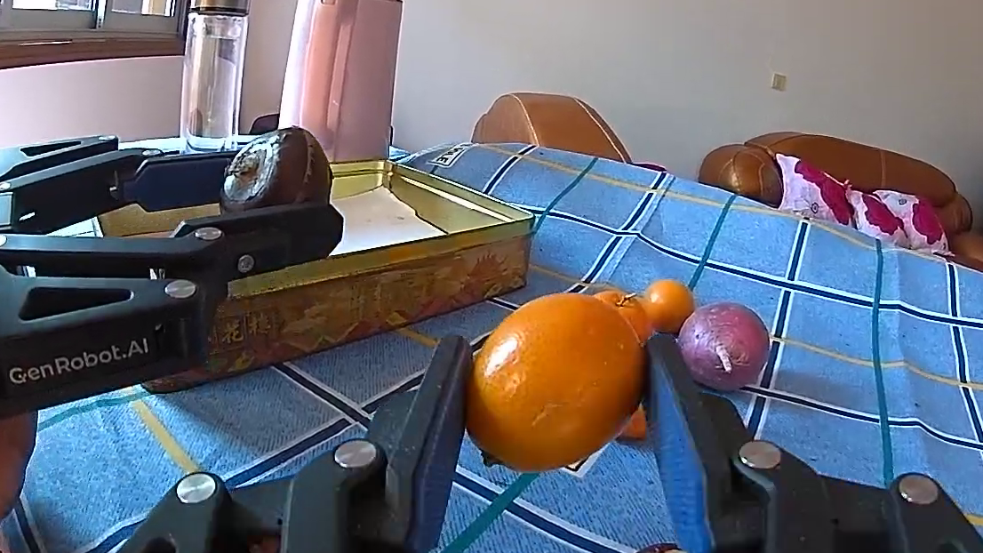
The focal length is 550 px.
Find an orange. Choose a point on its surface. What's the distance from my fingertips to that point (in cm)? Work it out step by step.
Where the fingertips would meet: at (556, 359), depth ~ 12.9 cm
Orange: at (557, 376), depth ~ 10.2 cm
Ahead = object depth - fingertip depth = 10.2 - 12.9 = -2.7 cm
Right of the fingertips ~ 0.0 cm
Down from the fingertips ~ -0.4 cm
Total distance = sqrt(ahead**2 + right**2 + down**2) = sqrt((-2.7)**2 + 0.0**2 + (-0.4)**2) = 2.7 cm
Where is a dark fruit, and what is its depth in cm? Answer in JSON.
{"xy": [281, 168], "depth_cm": 15.3}
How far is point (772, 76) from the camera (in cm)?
282.0
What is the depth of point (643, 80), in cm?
272.0
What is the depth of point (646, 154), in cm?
282.1
